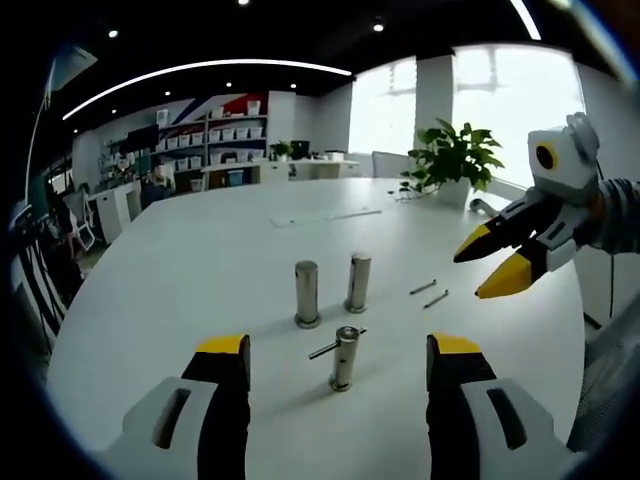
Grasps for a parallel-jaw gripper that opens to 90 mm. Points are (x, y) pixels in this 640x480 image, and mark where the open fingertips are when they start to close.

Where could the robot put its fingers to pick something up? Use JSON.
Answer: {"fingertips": [[338, 279], [378, 284]]}

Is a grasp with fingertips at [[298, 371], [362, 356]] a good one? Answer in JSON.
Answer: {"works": true}

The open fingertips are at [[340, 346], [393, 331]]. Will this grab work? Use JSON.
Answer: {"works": false, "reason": "finger_hits_object"}

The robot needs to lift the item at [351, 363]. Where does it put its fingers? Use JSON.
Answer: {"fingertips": [[322, 346], [366, 377]]}

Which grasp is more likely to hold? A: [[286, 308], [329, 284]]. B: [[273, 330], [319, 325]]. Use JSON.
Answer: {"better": "A", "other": "misses"}

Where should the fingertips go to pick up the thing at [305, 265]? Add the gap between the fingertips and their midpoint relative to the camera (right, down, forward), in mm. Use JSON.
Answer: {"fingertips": [[286, 290], [329, 296]], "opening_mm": 40, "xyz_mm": [-23, 44, 188]}

